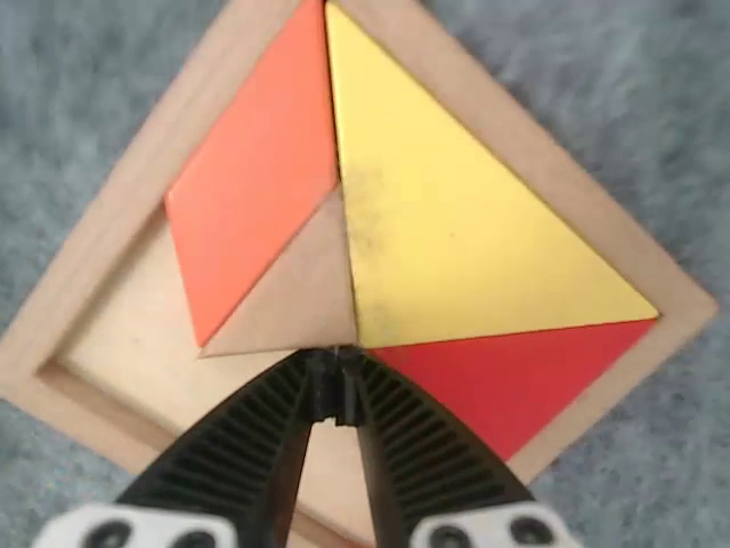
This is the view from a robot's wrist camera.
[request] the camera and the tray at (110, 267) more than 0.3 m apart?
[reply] No.
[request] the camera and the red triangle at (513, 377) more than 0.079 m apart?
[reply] Yes.
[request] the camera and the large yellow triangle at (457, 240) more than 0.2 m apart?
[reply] No.
